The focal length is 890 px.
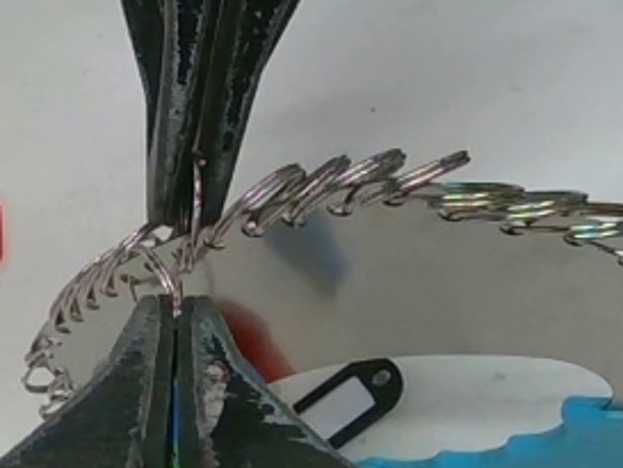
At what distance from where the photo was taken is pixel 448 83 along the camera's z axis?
1.172 feet

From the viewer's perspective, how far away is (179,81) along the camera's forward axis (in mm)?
156

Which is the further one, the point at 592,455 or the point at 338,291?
the point at 592,455

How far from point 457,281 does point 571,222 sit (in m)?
0.02

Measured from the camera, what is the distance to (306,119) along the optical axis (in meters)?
0.37

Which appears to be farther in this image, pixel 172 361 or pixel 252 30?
pixel 252 30

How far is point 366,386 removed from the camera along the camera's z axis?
288mm

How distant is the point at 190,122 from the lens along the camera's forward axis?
0.524 feet

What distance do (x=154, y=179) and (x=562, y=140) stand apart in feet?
0.64

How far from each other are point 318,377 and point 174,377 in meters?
0.19

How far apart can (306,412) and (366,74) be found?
152 mm

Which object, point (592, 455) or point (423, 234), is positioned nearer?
point (423, 234)

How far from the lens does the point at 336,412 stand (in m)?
0.29

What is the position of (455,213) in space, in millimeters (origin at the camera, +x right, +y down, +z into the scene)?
(23, -4, 153)

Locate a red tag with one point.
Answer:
(245, 334)

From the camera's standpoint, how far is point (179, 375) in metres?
0.11

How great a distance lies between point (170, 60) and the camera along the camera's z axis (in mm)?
155

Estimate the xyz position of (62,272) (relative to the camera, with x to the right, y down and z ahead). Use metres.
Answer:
(-0.102, 0.016, 0.358)
